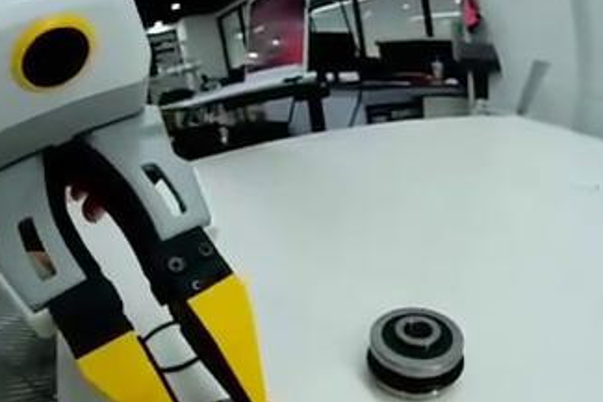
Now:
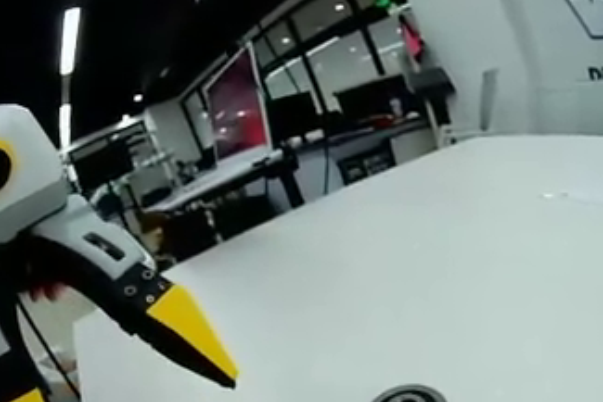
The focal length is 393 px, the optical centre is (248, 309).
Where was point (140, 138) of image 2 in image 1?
[169, 46]
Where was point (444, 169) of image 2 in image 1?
[479, 134]
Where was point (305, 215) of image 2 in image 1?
[330, 140]
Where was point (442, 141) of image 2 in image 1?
[476, 111]
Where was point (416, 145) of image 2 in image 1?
[448, 108]
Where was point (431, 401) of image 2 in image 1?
[446, 329]
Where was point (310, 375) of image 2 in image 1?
[314, 284]
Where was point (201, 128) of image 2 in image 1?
[233, 48]
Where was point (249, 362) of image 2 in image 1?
[249, 261]
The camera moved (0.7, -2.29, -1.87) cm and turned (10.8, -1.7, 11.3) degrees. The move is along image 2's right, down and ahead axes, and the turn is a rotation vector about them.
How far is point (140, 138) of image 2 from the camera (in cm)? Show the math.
Match in image 1: (169, 46)
Lens distortion: too large to triangulate
Estimated depth ≈ 468.4 cm
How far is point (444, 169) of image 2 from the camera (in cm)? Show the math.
Match in image 1: (479, 134)
Lens distortion: too large to triangulate
Estimated depth ≈ 68.4 cm
